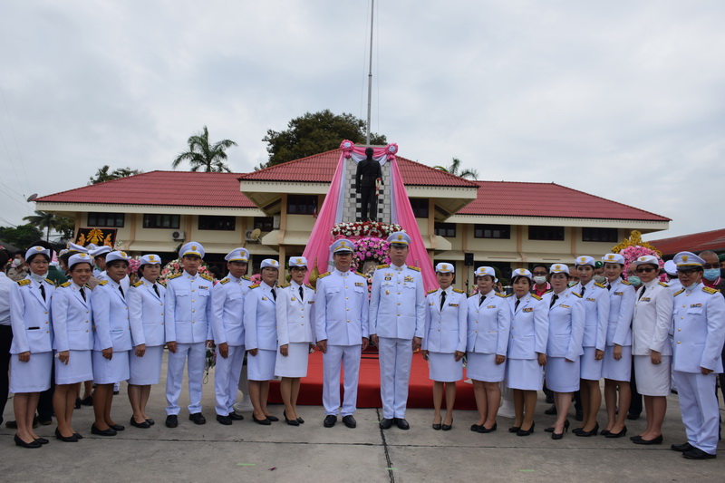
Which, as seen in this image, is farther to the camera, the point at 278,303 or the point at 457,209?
the point at 457,209

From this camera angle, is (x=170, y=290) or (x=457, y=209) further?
(x=457, y=209)

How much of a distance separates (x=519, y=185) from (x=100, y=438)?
24.4 metres

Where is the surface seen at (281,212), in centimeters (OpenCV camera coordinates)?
(-320, -114, 2022)

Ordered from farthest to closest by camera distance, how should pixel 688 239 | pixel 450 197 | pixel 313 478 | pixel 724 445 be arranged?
1. pixel 688 239
2. pixel 450 197
3. pixel 724 445
4. pixel 313 478

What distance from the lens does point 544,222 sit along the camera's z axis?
22.5 metres

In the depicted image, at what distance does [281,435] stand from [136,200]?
19.8m

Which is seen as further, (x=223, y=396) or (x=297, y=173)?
(x=297, y=173)

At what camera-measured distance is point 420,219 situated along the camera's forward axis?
20.2m

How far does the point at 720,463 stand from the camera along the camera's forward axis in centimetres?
425

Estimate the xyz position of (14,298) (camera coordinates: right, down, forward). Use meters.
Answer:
(-2.87, 0.47, 4.24)

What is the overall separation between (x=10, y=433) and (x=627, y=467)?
538 centimetres

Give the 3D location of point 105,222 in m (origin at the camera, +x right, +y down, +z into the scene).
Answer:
(-11.41, -0.85, 22.78)

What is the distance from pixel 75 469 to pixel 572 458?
12.8 ft

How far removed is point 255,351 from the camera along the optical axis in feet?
16.8

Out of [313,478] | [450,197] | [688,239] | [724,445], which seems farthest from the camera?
[688,239]

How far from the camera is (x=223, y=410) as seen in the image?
17.0 ft

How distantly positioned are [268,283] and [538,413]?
3497 mm

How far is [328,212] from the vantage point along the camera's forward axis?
1012 cm

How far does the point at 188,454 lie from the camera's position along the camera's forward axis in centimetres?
420

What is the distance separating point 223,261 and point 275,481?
20.2 metres

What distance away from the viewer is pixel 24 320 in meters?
4.28

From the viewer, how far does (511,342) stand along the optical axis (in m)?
5.06
